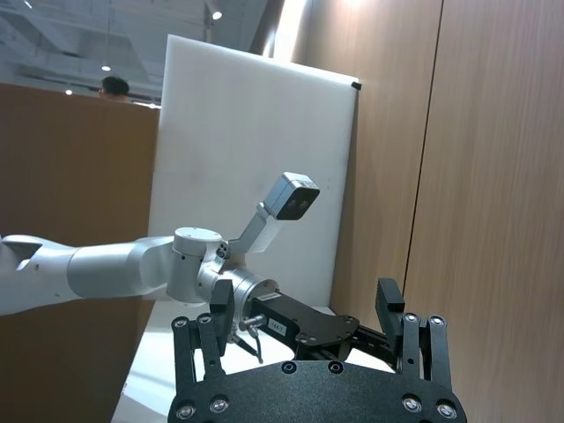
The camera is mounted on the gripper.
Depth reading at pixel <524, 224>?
approx. 450 mm
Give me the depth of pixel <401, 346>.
approx. 146 mm
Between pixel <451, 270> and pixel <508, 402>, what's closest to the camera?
pixel <508, 402>
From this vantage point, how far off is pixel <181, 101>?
approx. 832 mm
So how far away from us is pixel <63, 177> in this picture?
approx. 801 mm
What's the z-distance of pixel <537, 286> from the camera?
approx. 428 mm
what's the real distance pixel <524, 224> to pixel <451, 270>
approx. 150 mm
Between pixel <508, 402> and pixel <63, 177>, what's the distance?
approx. 942 mm
